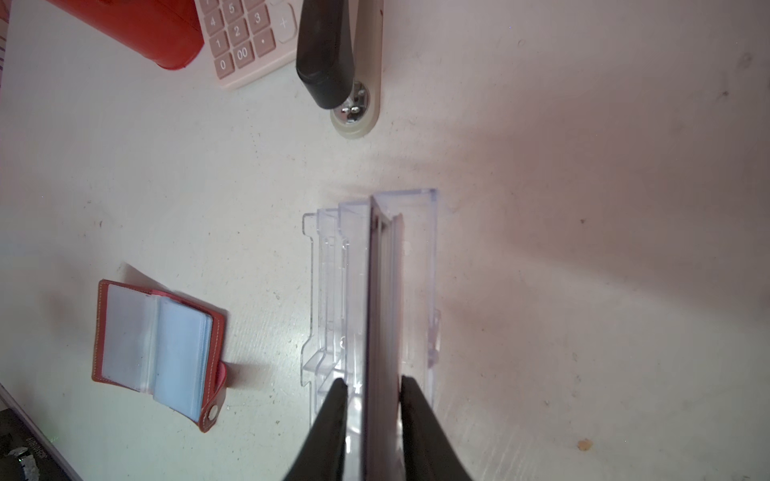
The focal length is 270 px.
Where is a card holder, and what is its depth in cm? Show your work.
Location: (159, 334)
Edge pixels: (142, 392), (179, 296)
Size in pixels = sqrt((179 - 142)**2 + (392 - 296)**2) = 103 px
Actual size ~ 10.7 cm
Depth = focal length * actual size / size in pixels = 270 * 10.7 / 103 = 28.0 cm
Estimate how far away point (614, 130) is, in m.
0.148
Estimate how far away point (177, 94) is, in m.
0.271
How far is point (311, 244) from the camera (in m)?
0.217
